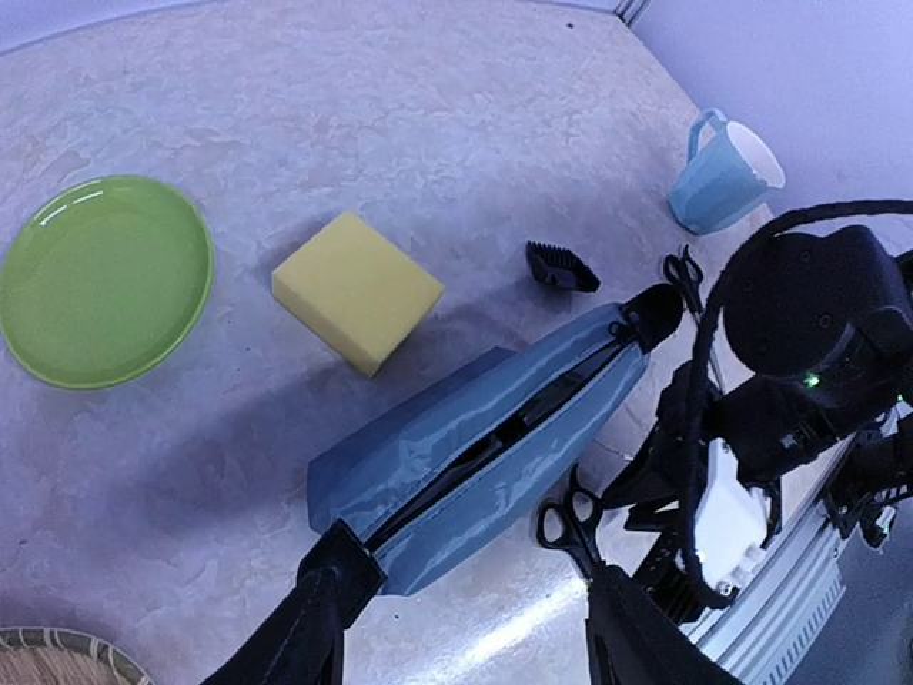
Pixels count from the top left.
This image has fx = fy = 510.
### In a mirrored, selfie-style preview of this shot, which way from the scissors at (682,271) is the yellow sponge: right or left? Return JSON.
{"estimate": "right"}

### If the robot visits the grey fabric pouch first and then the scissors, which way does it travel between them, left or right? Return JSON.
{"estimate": "right"}

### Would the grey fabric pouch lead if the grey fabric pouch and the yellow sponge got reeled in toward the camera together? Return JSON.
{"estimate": "yes"}

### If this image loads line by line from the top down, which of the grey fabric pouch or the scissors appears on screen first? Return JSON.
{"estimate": "the scissors"}

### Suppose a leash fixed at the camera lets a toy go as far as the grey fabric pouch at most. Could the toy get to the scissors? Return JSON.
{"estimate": "no"}

